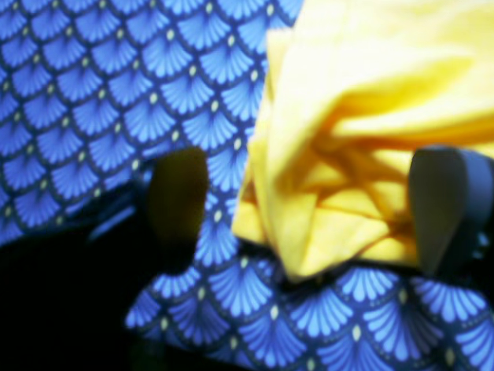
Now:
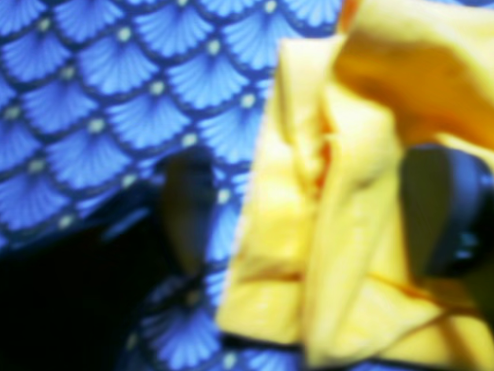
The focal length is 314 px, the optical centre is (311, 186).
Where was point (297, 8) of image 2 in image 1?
[288, 11]
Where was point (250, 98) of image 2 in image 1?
[255, 73]
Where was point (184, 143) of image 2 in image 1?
[212, 107]
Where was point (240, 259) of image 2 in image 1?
[247, 181]
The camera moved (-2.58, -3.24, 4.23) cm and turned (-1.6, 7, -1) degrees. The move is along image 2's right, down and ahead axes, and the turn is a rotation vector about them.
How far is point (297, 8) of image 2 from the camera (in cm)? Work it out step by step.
In image 1: (288, 11)
Lens distortion: small
Corrected for the turn = (288, 11) rotated by (1.6, -7, 1) degrees = (251, -4)
Shift in x = 251 - 297 = -46 px
Pixels from centre = 251 - 311 = -60 px
Depth = (focal length × move right - pixels from centre × move ahead) / shift = (314 × (-2.58) - (-60) × 4.23) / (-46) = (-810.12 - (-253.8)) / (-46) = -556.32 / (-46) = 12.1 cm
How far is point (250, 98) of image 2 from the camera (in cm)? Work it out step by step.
In image 1: (255, 73)
Lens distortion: small
Corrected for the turn = (255, 73) rotated by (1.6, -7, 1) degrees = (216, 58)
Shift in y = 58 - 98 = -40 px
Pixels from centre = 58 - 186 = -128 px
Depth = (focal length × move down - pixels from centre × move ahead) / shift = (314 × (-3.24) - (-128) × 4.23) / (-40) = (-1017.36 - (-541.44)) / (-40) = -475.92 / (-40) = 11.9 cm
